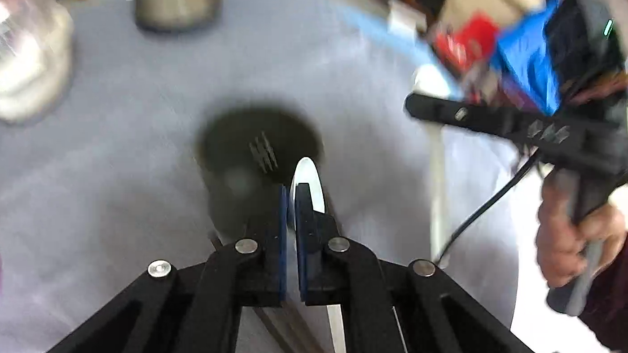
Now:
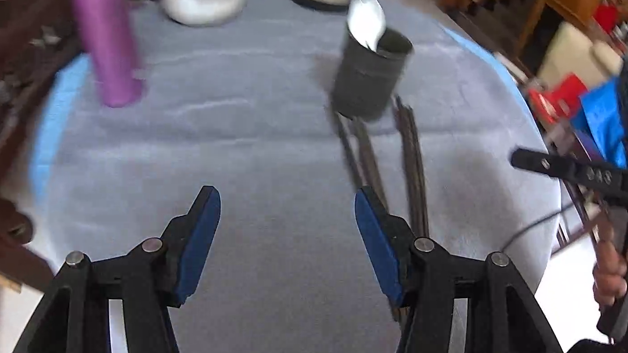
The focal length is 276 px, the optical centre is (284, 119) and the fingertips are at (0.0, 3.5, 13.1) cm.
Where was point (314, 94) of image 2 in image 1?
[181, 215]
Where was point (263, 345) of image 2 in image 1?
out of view
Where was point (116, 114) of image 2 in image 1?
out of view
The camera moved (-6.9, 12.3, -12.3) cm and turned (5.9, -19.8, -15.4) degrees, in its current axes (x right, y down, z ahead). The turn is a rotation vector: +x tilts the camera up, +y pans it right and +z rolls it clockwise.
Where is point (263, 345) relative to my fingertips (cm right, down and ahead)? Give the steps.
Match in image 1: out of view, so can't triangulate
Estimated depth ≈ 15.2 cm
Right of the camera ≈ -1.5 cm
Down from the camera ≈ 16.5 cm
From the fingertips = (right, down, depth) - fingertips = (-1.5, 16.5, 15.2) - (0.0, 3.5, 13.1) = (-1.5, 13.0, 2.1) cm
Is that point where the fingertips would close? no
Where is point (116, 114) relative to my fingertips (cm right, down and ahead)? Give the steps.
Match in image 1: out of view, so can't triangulate
Estimated depth ≈ 29.2 cm
Right of the camera ≈ -20.6 cm
Down from the camera ≈ -0.7 cm
From the fingertips = (right, down, depth) - fingertips = (-20.6, -0.7, 29.2) - (0.0, 3.5, 13.1) = (-20.6, -4.2, 16.1) cm
Is that point where the fingertips would close? no
